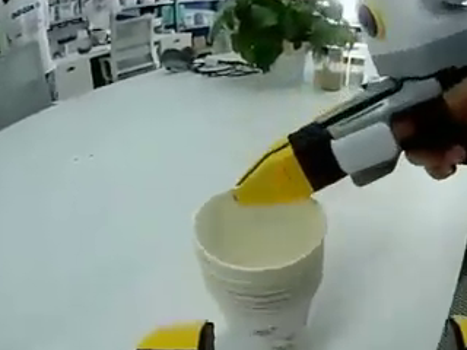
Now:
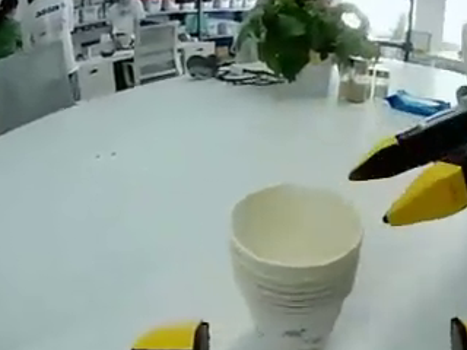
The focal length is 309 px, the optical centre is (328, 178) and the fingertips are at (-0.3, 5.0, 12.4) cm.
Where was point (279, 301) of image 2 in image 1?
[248, 303]
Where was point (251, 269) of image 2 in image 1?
[220, 276]
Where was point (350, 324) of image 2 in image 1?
[324, 318]
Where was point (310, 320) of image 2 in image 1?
[279, 319]
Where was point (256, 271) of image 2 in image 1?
[223, 276]
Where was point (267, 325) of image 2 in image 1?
[241, 327]
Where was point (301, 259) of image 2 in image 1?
[267, 262]
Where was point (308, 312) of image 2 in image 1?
[277, 312]
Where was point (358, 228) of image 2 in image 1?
[320, 226]
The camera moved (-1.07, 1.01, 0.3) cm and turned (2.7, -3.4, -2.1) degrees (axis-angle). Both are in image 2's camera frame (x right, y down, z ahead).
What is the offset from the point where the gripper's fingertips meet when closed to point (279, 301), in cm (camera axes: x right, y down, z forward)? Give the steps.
Match in image 1: (248, 303)
Lens distortion: too large to triangulate
Estimated depth ~ 15.2 cm
Right of the camera ~ -2.6 cm
Down from the camera ~ 6.4 cm
Offset = (right, down, depth) - fingertips = (-2.6, 6.4, 15.2) - (-0.3, 5.0, 12.4) = (-2.3, 1.4, 2.8) cm
Between the fingers? no
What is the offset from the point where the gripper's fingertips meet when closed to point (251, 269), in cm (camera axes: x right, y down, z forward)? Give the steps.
Match in image 1: (220, 276)
Lens distortion: too large to triangulate
Estimated depth ~ 14.7 cm
Right of the camera ~ -3.8 cm
Down from the camera ~ 4.5 cm
Offset = (right, down, depth) - fingertips = (-3.8, 4.5, 14.7) - (-0.3, 5.0, 12.4) = (-3.5, -0.5, 2.3) cm
Between the fingers? no
